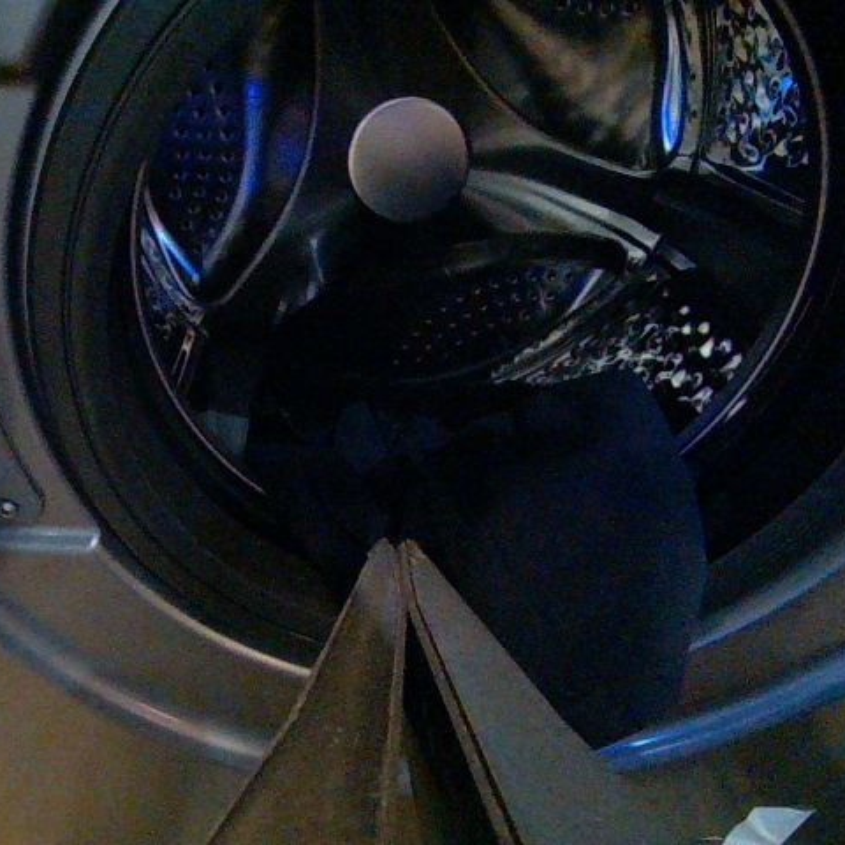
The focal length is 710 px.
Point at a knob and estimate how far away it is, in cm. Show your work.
Pixel: (407, 159)
Opposite edges: (352, 187), (461, 132)
Size in pixels = √((461 - 352)² + (187 - 132)²) = 122 px
Real size ≈ 10.7 cm
Distance = focal length × real size / size in pixels = 710 × 10.7 / 122 = 62.3 cm
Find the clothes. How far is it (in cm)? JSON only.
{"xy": [565, 530], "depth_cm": 32.4}
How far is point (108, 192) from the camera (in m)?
0.218
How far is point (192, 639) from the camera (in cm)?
33.2
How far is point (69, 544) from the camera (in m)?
0.296
